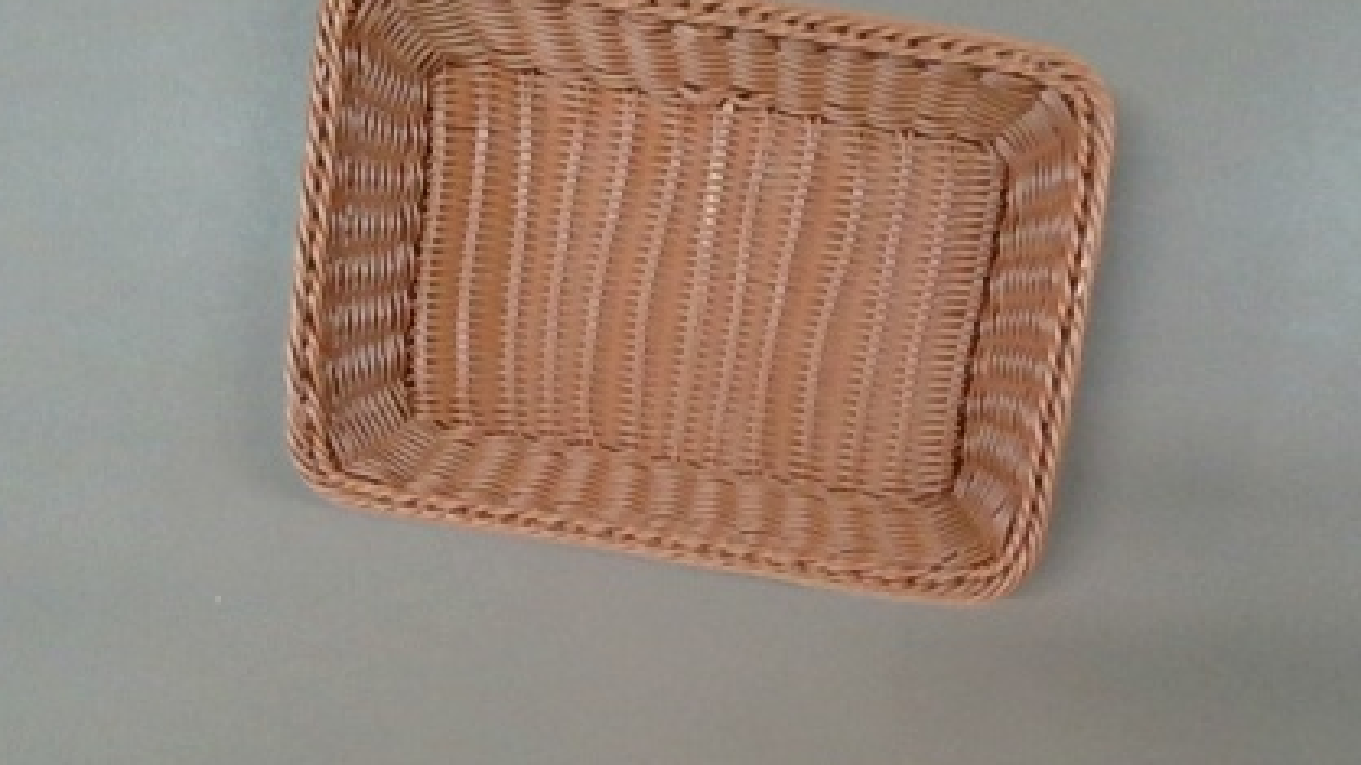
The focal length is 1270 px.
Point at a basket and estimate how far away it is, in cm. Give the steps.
Position in the image: (682, 271)
Edge pixels: (302, 209), (1079, 338)
Span in pixels = √((1079 − 302)² + (338 − 209)²) = 788 px
Physical span ≈ 34.3 cm
Depth = focal length × physical span ÷ span in pixels = 1270 × 34.3 ÷ 788 = 55.3 cm
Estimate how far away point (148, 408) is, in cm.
62.1
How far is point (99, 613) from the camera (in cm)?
63.8
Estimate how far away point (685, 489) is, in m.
0.605
